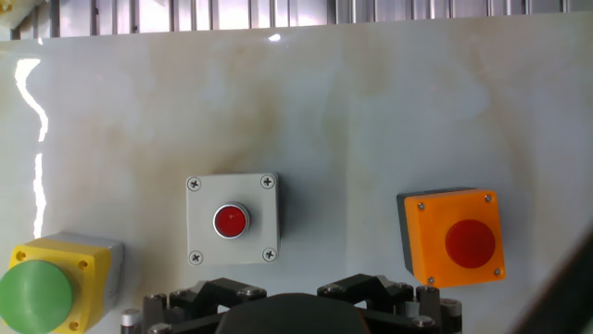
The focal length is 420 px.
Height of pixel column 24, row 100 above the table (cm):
0.0
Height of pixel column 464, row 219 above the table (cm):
6.6
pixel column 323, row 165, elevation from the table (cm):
0.0
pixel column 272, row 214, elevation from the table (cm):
8.2
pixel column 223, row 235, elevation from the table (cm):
9.4
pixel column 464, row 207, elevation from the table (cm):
6.5
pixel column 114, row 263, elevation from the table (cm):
2.3
